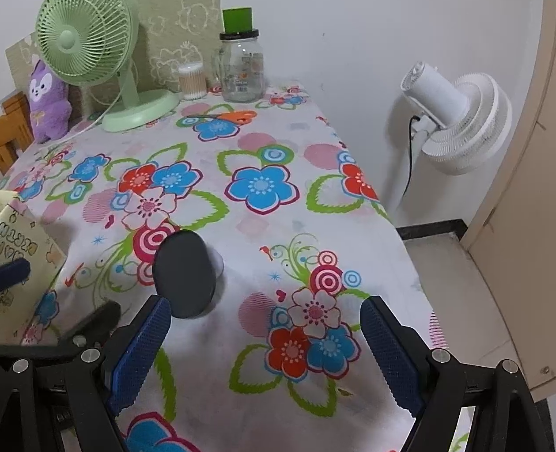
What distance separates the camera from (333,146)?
36.3cm

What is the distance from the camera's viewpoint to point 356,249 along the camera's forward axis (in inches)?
9.42

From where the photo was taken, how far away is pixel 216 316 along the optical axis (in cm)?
19.5

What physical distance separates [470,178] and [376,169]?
0.508 metres

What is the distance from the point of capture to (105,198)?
29.2 cm

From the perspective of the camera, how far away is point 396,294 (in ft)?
0.677

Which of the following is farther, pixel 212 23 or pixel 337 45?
pixel 337 45

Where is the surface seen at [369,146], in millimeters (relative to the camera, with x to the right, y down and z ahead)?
(277, -238, 760)

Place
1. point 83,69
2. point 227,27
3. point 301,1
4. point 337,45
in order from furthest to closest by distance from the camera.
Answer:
1. point 337,45
2. point 301,1
3. point 227,27
4. point 83,69

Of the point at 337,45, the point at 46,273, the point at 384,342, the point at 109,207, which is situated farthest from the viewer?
the point at 337,45

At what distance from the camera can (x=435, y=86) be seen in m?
0.458

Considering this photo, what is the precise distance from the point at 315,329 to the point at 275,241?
0.090m

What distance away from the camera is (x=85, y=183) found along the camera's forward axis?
32.0cm

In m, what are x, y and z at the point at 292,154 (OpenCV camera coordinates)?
(0.019, -0.092, 0.345)

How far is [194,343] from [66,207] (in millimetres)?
271

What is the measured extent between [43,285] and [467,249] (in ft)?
4.887

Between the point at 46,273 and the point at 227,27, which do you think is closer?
the point at 46,273

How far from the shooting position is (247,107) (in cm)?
46.2

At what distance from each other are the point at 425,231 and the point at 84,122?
4.515 feet

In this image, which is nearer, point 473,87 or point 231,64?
point 231,64

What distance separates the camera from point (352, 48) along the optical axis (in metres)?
0.542

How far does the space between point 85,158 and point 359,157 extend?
2.359 feet

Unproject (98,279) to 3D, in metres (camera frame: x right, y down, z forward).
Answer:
(-0.170, 0.051, 0.214)
